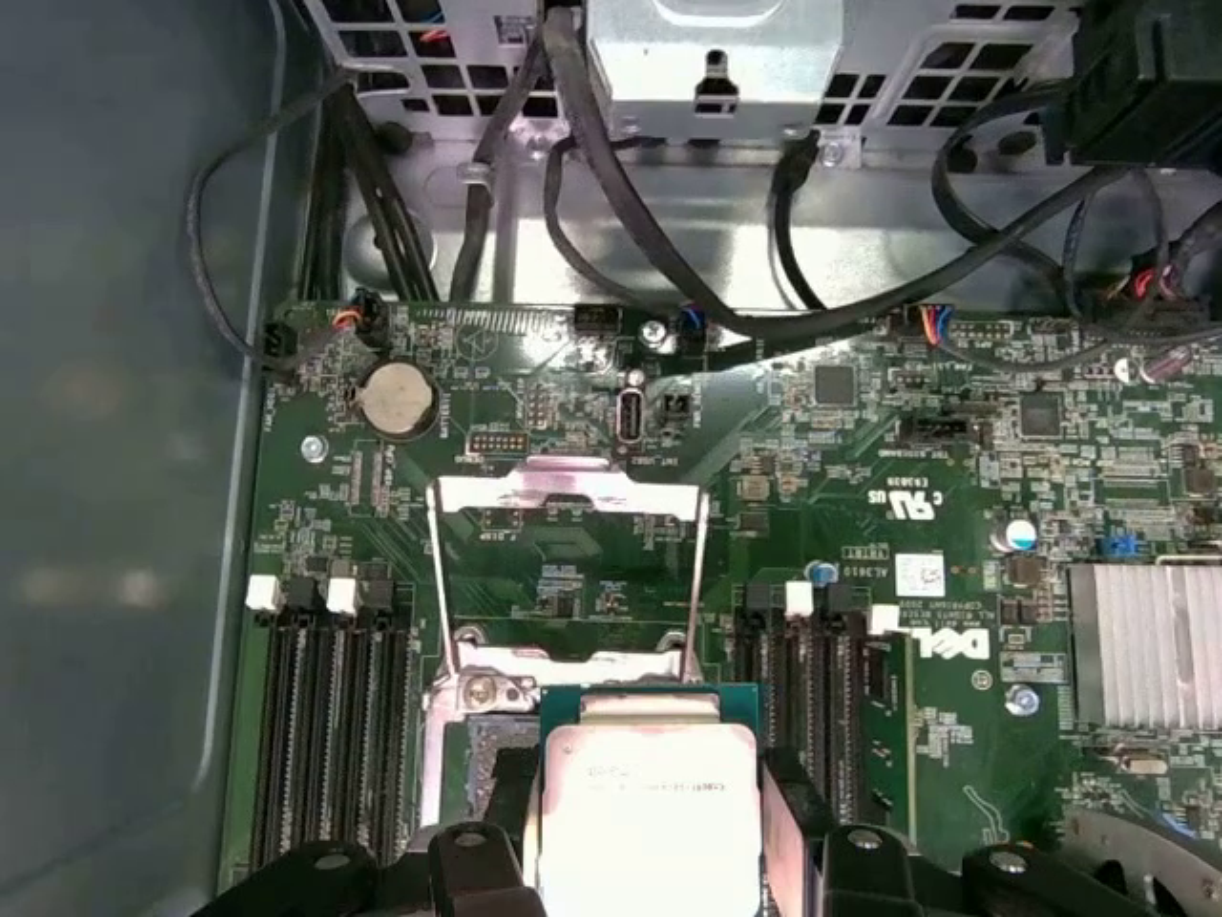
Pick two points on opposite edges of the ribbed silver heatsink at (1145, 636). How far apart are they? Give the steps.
True span ≈ 4.1 cm
Edges: (1145, 566), (1145, 726)
Span in the image = 726 − 566 = 160 px
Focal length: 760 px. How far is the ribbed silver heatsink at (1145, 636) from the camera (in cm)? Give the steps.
Distance = focal length × true span ÷ span in the image = 760 × 4.1 ÷ 160 = 19.5 cm
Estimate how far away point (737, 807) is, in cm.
14.5
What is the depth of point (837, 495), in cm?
21.0
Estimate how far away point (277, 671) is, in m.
0.200
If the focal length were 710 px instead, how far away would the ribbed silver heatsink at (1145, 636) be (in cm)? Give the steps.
Distance = focal length × true span ÷ span in the image = 710 × 4.1 ÷ 160 = 18.2 cm
